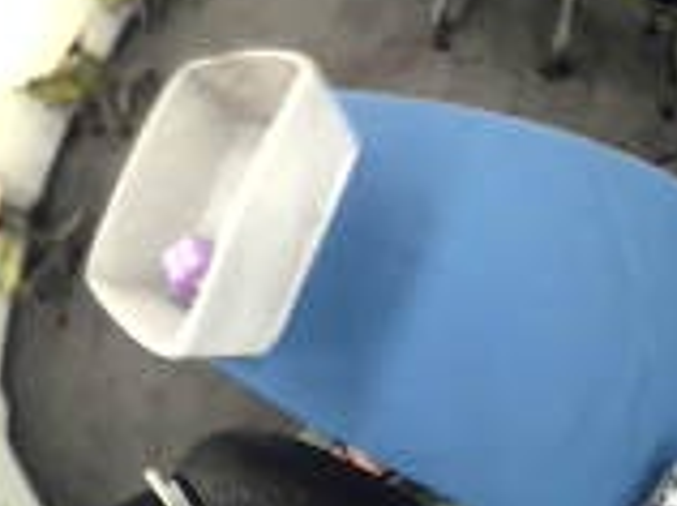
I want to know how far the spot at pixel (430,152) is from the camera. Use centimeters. Around 43.4 cm.
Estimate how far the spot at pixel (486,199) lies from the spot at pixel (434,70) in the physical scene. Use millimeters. I get 1088 mm.
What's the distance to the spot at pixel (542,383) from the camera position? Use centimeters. Approximately 35.0 cm.
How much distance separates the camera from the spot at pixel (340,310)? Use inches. I'd say 17.0 in.
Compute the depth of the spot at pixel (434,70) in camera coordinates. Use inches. It's about 48.7 in away.
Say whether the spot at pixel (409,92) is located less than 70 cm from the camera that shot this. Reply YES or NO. NO
